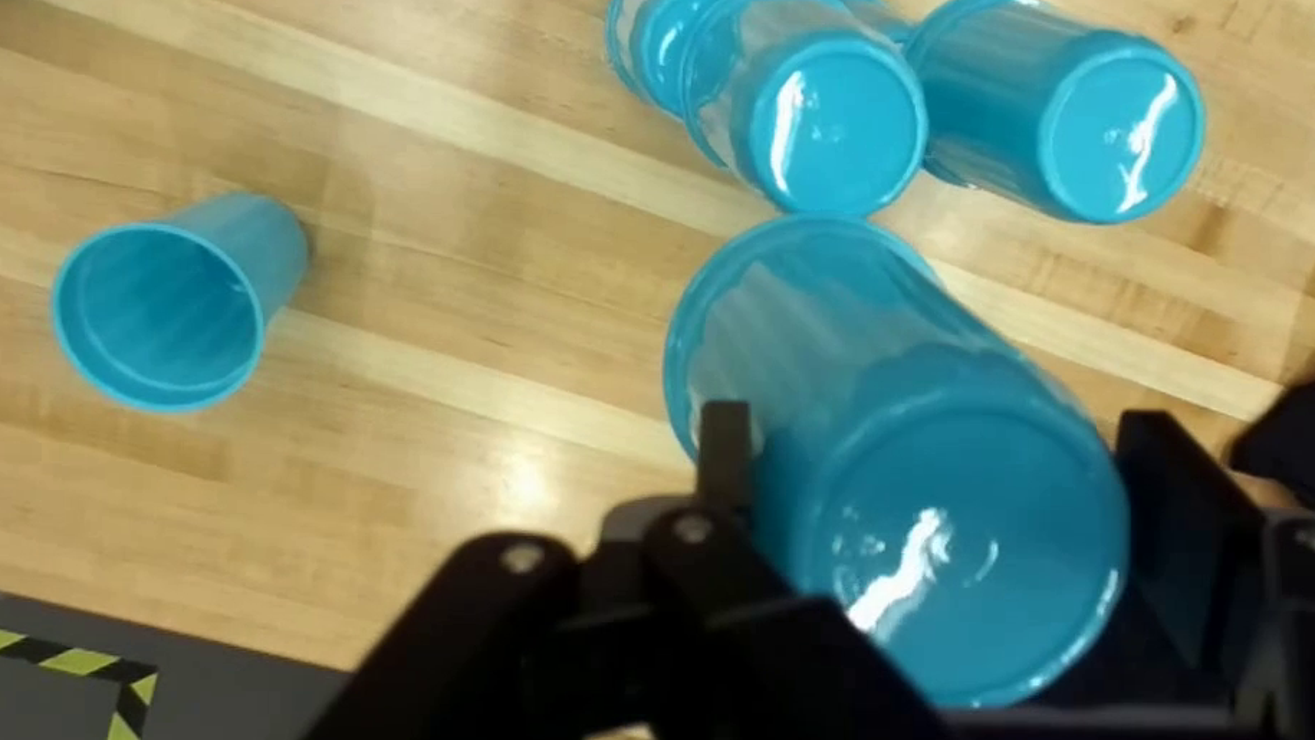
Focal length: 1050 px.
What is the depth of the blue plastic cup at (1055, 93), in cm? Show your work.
True span ≈ 5.3 cm
Edges: (1021, 200), (1077, 25)
Apparent span = √((1077 - 1021)² + (200 - 25)²) = 184 px
Distance from the camera = focal length × true span / apparent span = 1050 × 5.3 / 184 = 30.2 cm
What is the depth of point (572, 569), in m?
0.113
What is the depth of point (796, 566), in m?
0.150
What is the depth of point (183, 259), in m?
0.478
